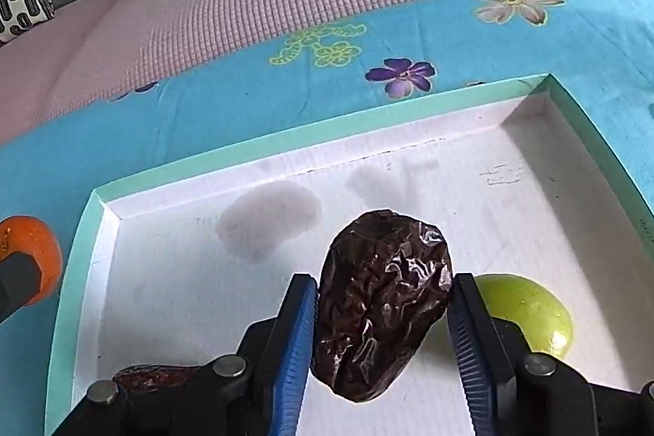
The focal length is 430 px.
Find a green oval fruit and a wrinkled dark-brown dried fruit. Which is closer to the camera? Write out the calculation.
Green oval fruit: pixel (517, 299), depth ~ 13.9 cm
Wrinkled dark-brown dried fruit: pixel (386, 270), depth ~ 10.9 cm
Compare the depths: 10.9 < 13.9
Answer: wrinkled dark-brown dried fruit
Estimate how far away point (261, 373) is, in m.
0.078
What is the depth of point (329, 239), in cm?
21.2
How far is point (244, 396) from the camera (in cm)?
7.3
